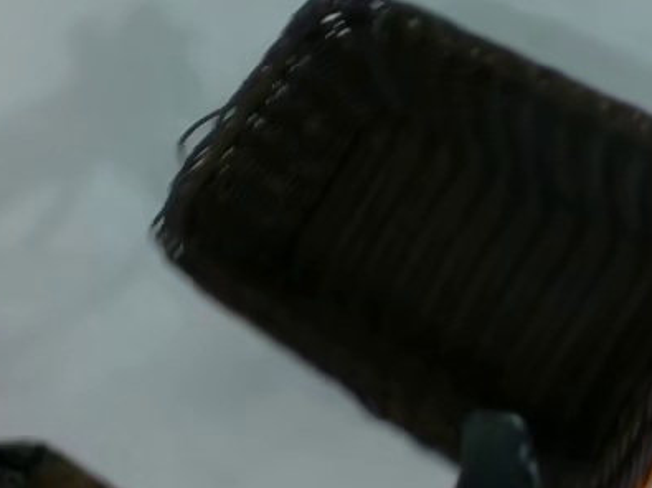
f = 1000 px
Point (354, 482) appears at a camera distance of 63.9 cm.
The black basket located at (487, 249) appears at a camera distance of 63.6 cm.
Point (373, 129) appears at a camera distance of 68.9 cm.
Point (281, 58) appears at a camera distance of 62.1 cm.
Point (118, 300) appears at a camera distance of 73.4 cm.
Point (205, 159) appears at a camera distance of 60.5 cm.
